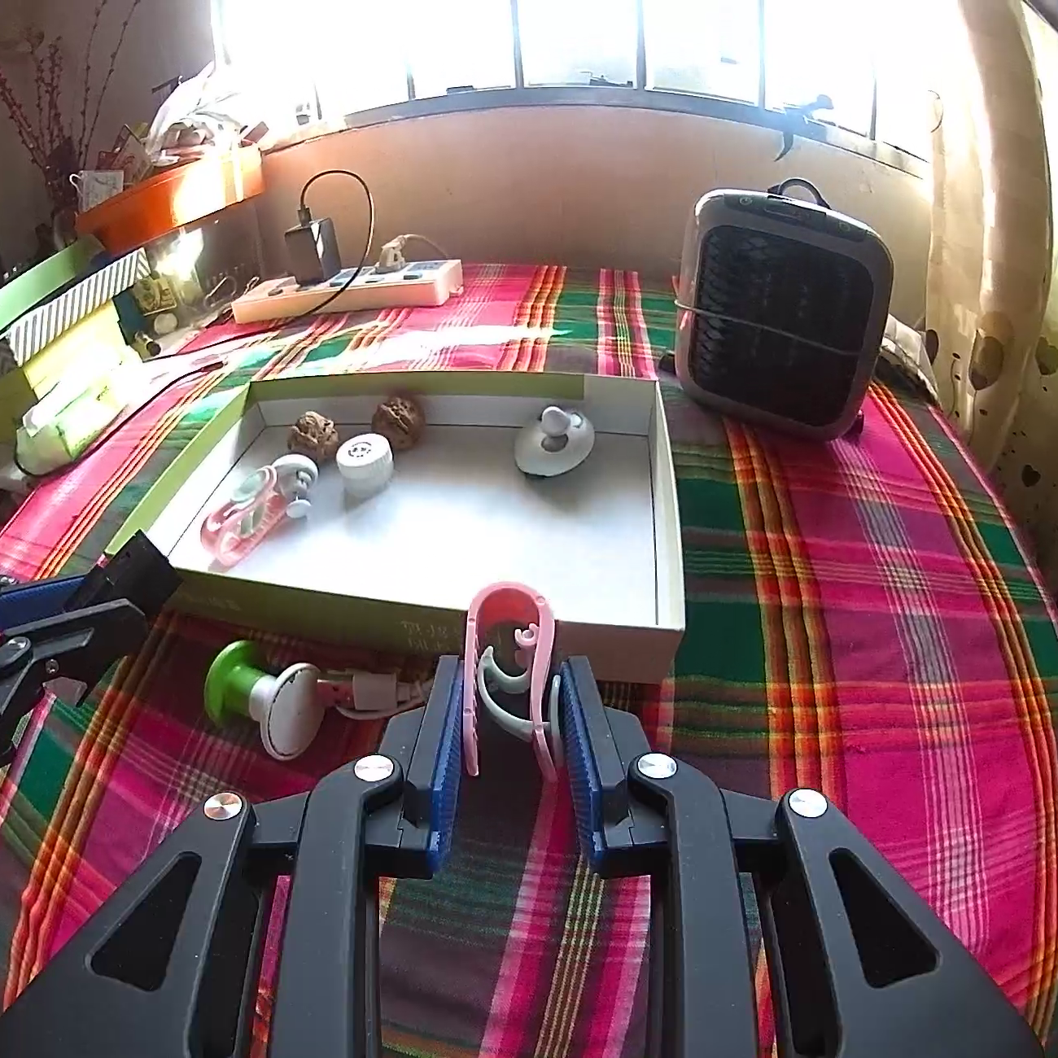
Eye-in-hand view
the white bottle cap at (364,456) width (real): 1 in
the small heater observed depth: 8 in
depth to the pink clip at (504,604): 5 in
